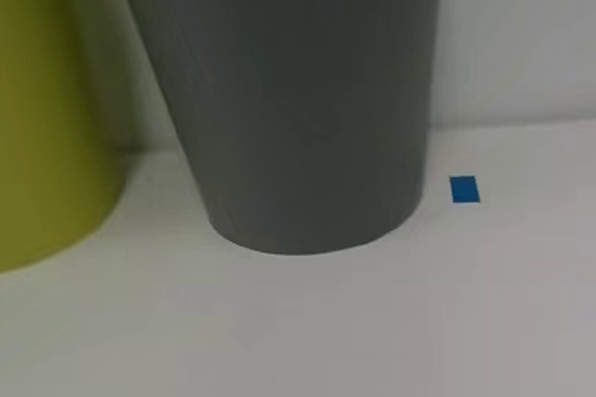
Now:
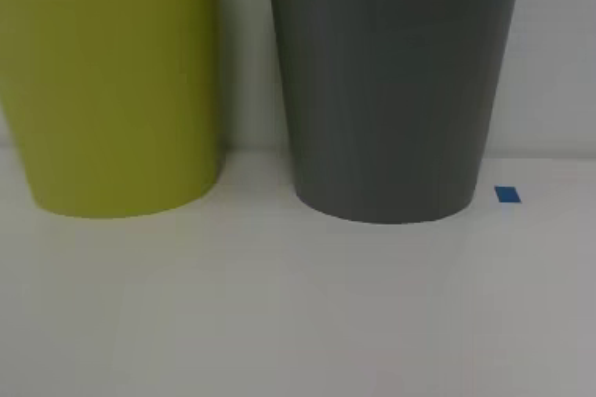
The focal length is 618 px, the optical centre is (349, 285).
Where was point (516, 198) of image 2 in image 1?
[475, 194]
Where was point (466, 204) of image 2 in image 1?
[412, 209]
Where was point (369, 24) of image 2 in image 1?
[234, 20]
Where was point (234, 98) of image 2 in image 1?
[133, 89]
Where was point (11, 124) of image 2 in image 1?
out of view
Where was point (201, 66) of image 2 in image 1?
[54, 79]
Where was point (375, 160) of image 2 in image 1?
[280, 185]
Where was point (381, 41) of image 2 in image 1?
[256, 40]
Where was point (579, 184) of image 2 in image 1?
[555, 163]
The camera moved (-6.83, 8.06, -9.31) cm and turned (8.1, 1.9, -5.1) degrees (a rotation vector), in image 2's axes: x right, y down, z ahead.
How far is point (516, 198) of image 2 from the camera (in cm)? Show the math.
In image 1: (475, 194)
Lens distortion: small
Corrected for the turn = (475, 194) rotated by (-8.1, -1.9, 5.1) degrees = (456, 293)
Disparity in y = 293 - 198 = 95 px
Pixels from centre = 293 - 285 = 8 px
Depth = (focal length * move down - pixels from centre * move ahead) / disparity = (618 * 8.06 - 8 * (-9.31)) / 95 = (4981.08 - (-74.48)) / 95 = 5055.56 / 95 = 53.2 cm
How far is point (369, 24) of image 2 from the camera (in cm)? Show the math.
In image 1: (234, 20)
Lens distortion: small
Corrected for the turn = (234, 20) rotated by (-8.1, -1.9, 5.1) degrees = (238, 107)
Disparity in x = 238 - 369 = -131 px
Pixels from centre = 238 - 349 = -111 px
Depth = (focal length * move right - pixels from centre * move ahead) / disparity = (618 * (-6.83) - (-111) * (-9.31)) / (-131) = (-4220.94 - 1033.41) / (-131) = -5254.35 / (-131) = 40.1 cm
